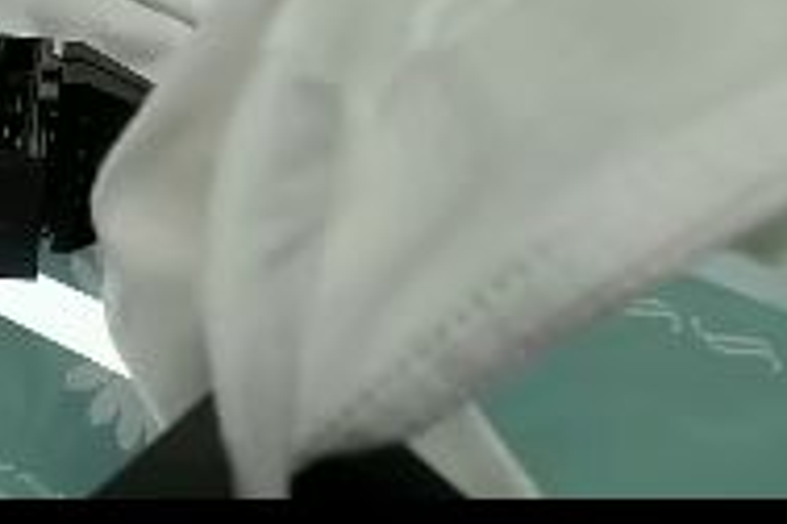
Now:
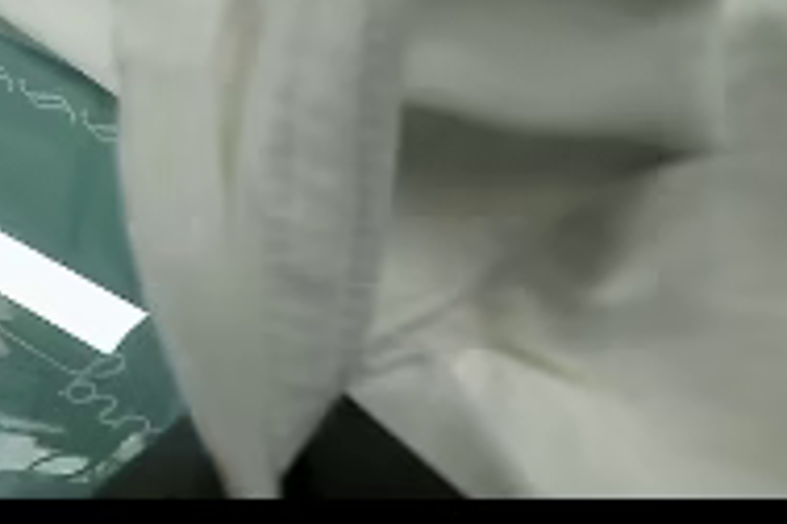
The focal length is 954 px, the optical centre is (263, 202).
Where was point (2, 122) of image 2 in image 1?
out of view
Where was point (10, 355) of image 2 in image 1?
out of view
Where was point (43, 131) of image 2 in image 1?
out of view
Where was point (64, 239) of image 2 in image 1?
out of view
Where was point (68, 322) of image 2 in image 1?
out of view
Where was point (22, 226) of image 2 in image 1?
out of view
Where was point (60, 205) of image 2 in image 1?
out of view
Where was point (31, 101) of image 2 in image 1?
out of view
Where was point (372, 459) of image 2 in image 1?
on the gripper
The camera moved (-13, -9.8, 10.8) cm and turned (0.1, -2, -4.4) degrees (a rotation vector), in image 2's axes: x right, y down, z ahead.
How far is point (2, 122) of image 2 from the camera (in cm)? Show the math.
Match in image 1: out of view, so can't triangulate
Depth ≈ 42.6 cm
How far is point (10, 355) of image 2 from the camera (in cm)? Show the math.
Match in image 1: out of view, so can't triangulate
Depth ≈ 45.2 cm
